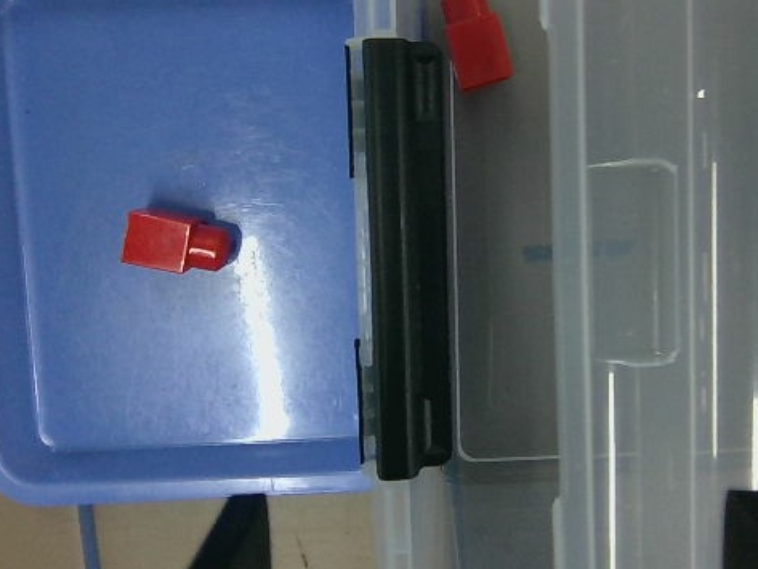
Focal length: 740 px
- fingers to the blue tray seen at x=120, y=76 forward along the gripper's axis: 307 mm.
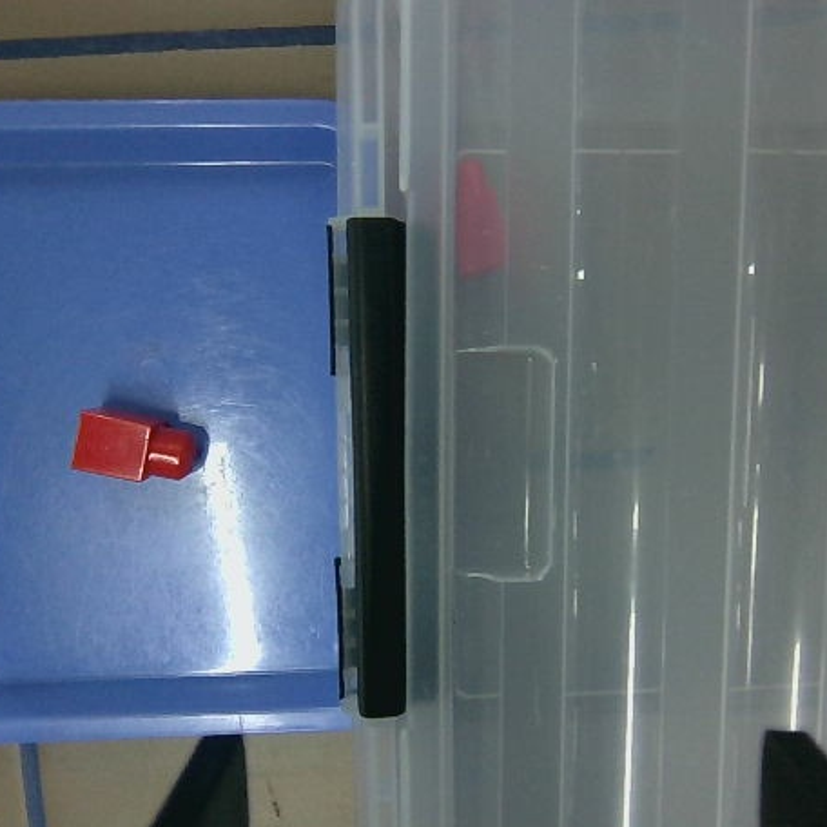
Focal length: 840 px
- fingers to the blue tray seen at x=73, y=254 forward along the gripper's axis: 304 mm.
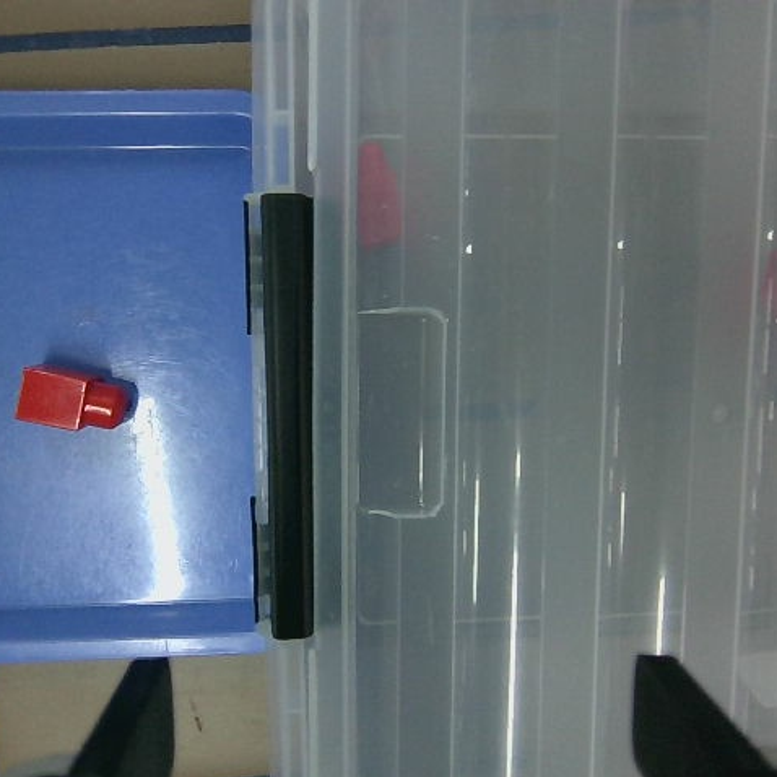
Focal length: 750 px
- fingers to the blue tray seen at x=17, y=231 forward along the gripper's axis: 307 mm.
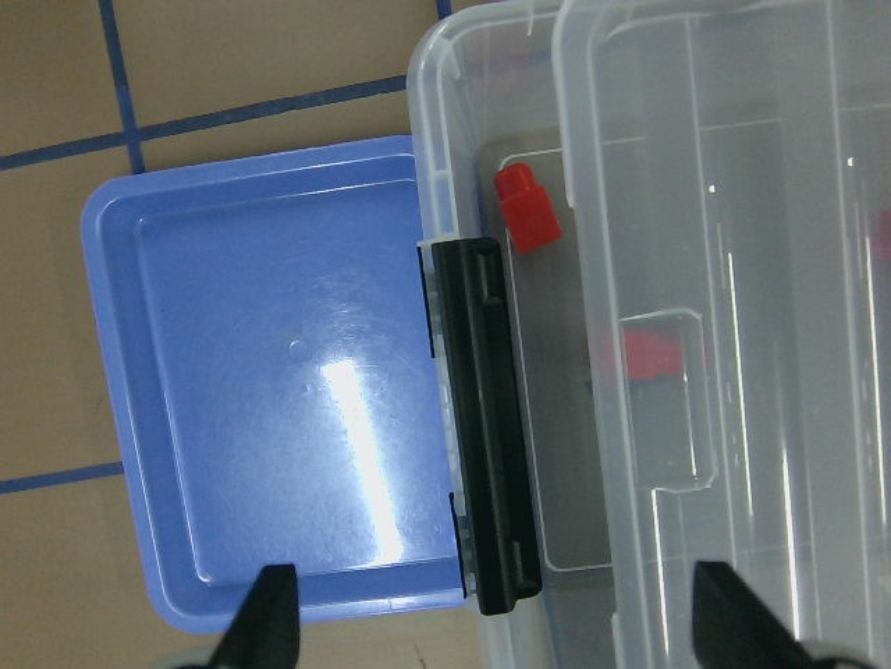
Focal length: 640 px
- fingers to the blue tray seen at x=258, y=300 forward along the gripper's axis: 321 mm.
